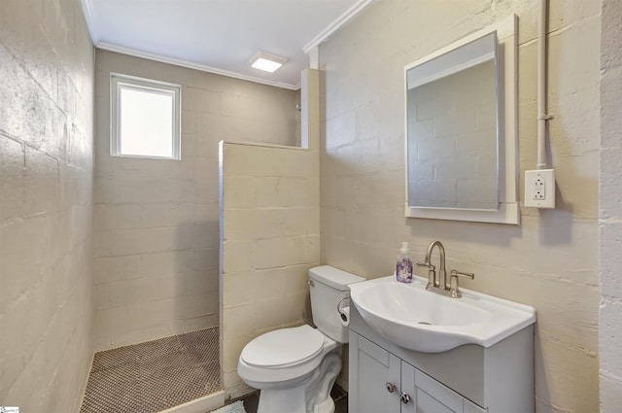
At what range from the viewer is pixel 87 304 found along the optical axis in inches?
76.0

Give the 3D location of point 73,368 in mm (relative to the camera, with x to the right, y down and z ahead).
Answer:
(-1202, 821, 1473)

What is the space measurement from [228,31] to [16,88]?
160 cm

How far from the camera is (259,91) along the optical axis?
292cm

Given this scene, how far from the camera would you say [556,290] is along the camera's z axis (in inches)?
39.5

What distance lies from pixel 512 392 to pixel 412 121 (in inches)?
46.5

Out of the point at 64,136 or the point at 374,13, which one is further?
the point at 374,13

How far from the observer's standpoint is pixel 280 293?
2051mm

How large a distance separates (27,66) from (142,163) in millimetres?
1653

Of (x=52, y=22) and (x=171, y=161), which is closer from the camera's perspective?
(x=52, y=22)

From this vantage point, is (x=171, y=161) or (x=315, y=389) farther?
(x=171, y=161)

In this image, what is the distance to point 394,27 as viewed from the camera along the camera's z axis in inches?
63.2

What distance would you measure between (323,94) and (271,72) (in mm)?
813

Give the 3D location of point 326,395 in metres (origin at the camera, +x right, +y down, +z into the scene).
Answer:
(0.09, 1.15, 1.76)

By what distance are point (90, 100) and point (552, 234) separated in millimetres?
2704

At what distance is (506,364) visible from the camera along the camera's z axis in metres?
0.95

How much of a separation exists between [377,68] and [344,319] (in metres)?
1.46

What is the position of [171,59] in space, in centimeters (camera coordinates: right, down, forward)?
(-119, -125, 248)

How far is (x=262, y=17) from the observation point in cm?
192

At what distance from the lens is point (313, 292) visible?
197 centimetres

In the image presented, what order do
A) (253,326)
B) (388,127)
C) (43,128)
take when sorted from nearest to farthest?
(43,128), (388,127), (253,326)

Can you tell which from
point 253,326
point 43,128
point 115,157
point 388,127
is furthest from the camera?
point 115,157

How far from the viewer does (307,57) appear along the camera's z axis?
2.46 metres
